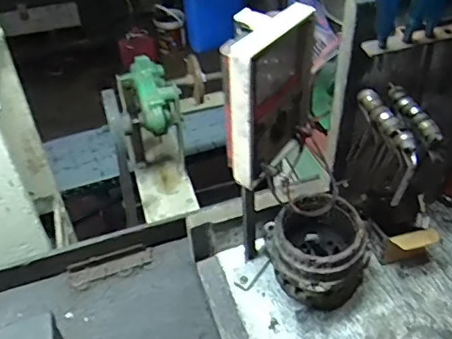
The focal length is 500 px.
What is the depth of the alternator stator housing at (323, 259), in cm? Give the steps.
Edges: (320, 192), (320, 310)
True size ≈ 16.8 cm
Size in the image = 310 - 192 = 118 px
Depth = focal length · true size / size in the image = 500 · 16.8 / 118 = 71.2 cm
